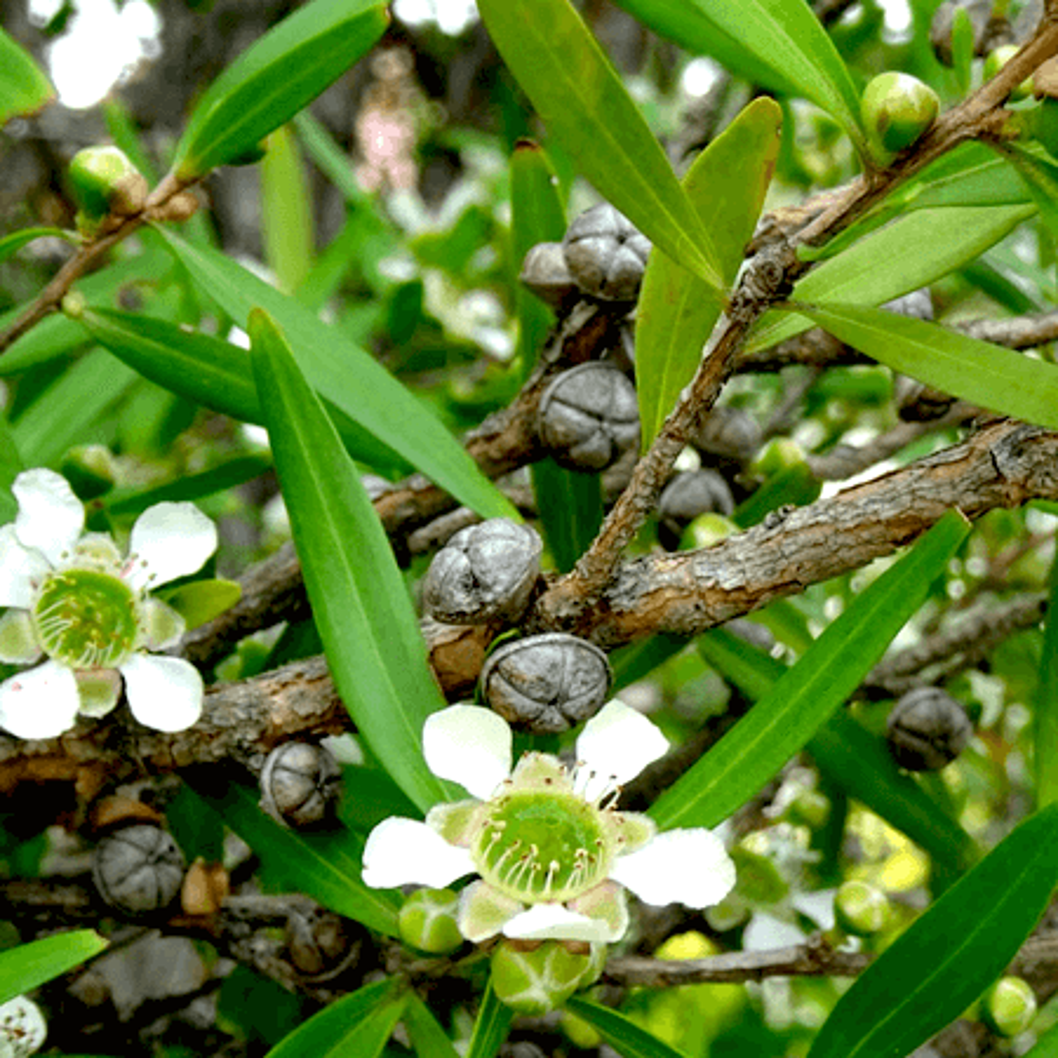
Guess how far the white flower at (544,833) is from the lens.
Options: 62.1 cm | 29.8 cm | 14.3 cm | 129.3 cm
14.3 cm

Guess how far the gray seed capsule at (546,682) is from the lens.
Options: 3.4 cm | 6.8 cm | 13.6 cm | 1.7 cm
13.6 cm

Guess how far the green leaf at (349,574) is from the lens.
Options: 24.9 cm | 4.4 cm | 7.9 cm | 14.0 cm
14.0 cm

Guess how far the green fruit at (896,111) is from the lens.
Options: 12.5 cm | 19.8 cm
12.5 cm

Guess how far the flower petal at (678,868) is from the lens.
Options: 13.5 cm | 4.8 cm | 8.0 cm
13.5 cm

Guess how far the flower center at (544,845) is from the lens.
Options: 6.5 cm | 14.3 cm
14.3 cm

